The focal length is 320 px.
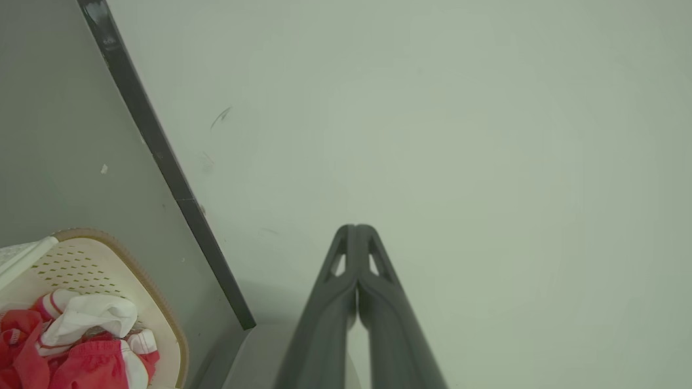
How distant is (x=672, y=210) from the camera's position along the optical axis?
0.488 meters

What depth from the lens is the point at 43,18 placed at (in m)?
0.446

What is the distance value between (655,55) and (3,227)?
0.872m

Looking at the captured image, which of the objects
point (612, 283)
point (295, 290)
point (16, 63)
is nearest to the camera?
point (16, 63)

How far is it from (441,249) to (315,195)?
265 millimetres

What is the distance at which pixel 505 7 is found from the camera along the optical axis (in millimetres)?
409

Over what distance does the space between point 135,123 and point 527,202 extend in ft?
2.352

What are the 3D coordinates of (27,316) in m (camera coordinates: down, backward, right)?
(0.134, -0.349, -0.347)

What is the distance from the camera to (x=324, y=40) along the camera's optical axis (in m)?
0.483

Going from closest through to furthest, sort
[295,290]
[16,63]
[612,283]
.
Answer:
[16,63] → [612,283] → [295,290]

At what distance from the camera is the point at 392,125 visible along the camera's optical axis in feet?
1.724

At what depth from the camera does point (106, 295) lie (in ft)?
1.348

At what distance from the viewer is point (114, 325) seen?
391 millimetres

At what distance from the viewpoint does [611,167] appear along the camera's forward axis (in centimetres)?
47.6

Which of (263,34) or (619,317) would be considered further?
(619,317)

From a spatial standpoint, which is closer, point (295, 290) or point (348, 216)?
point (348, 216)

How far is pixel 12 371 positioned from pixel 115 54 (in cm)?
46.8

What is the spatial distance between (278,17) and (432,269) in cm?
52.3

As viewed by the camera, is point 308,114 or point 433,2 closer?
point 433,2

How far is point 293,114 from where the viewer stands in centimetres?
55.6

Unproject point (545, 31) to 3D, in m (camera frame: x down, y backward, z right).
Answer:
(-0.221, -0.412, 0.271)

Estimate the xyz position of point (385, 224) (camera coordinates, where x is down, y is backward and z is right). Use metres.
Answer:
(0.057, -0.612, 0.076)

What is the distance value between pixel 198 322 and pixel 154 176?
32.9 cm
